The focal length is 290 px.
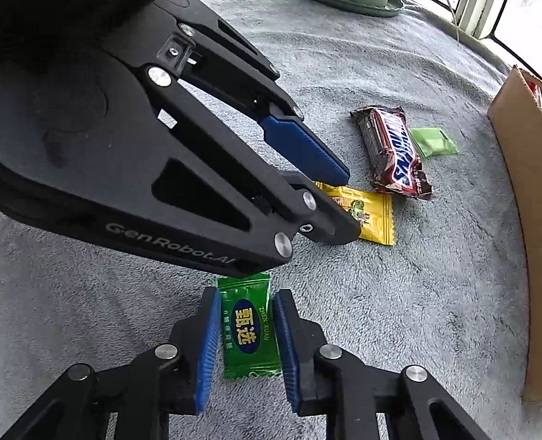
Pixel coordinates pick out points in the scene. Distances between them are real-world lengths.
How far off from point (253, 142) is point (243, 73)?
62 mm

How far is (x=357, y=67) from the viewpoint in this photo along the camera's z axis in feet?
0.698

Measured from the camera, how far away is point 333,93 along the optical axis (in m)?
0.188

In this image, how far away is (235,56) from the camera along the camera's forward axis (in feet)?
0.337

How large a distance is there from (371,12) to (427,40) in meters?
0.077

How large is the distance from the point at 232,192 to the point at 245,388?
0.279ft

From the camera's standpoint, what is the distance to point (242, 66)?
0.104 m

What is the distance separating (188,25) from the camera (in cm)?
8.6

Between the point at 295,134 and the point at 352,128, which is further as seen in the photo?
the point at 352,128

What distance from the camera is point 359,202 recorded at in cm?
14.2

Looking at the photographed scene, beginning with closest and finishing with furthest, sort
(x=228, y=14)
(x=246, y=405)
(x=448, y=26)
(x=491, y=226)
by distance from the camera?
(x=246, y=405), (x=491, y=226), (x=228, y=14), (x=448, y=26)

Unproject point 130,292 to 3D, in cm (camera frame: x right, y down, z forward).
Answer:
(-6.6, 3.4, 12.1)

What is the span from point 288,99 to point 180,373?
0.114 m

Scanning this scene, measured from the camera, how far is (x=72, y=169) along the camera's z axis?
0.038m

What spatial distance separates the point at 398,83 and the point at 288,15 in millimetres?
149

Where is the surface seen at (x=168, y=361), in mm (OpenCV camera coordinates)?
(-28, 39, 68)

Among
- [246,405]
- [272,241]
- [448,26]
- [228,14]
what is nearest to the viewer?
[272,241]

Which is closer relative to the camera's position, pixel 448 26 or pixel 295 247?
pixel 295 247

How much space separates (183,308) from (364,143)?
5.56 inches

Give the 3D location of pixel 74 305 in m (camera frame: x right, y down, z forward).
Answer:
(-0.097, 0.043, 0.115)

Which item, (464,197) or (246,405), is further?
(464,197)

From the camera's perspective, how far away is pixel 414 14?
30.2 cm

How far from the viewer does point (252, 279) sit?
0.399 feet
